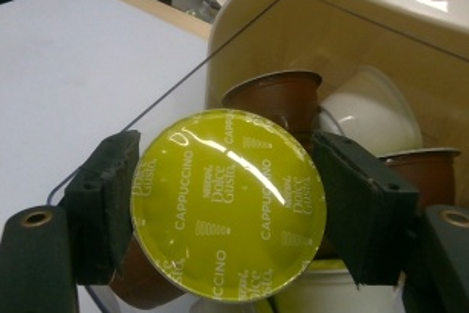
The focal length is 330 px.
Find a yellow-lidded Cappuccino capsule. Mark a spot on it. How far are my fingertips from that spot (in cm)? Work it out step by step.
Where the fingertips would meet: at (221, 150), depth ≈ 11.2 cm
Yellow-lidded Cappuccino capsule: at (228, 203), depth ≈ 8.6 cm
Ahead = object depth - fingertip depth = 8.6 - 11.2 = -2.6 cm
Right of the fingertips ≈ 0.0 cm
Down from the fingertips ≈ 1.2 cm
Distance = sqrt(ahead^2 + right^2 + down^2) = sqrt((-2.6)^2 + 0.0^2 + 1.2^2) = 2.9 cm
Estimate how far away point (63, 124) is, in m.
0.335
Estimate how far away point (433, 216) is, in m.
0.065
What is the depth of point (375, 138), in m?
0.144
